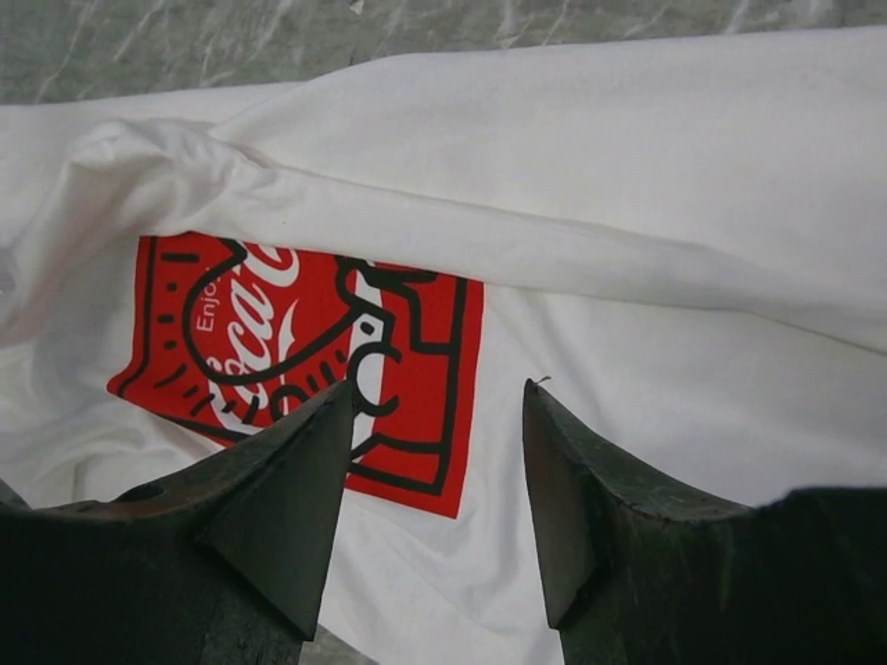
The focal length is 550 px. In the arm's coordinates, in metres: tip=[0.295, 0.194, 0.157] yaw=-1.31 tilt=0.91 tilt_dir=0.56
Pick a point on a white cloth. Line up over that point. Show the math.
White cloth: pixel (663, 207)
Where the gripper would land: (546, 358)
Gap right in the image ≈ 0.056 m
Gap up in the image ≈ 0.075 m
Image right, in the arm's axes = (cos(yaw), sin(yaw)) = (cos(-1.31), sin(-1.31)) = (0.258, -0.966)
Image up, in the arm's axes = (-sin(yaw), cos(yaw)) = (0.966, 0.258)
Move = gap right × image right + gap up × image up = 0.056 × (0.258, -0.966) + 0.075 × (0.966, 0.258) = (0.087, -0.035) m
Target = tip + move = (0.295, 0.194) + (0.087, -0.035) = (0.382, 0.159) m
Length of the move = √(0.087² + (-0.035)²) = 0.094 m
Lined up before moving (within 0.02 m)? 0.094 ≥ 0.02, so no
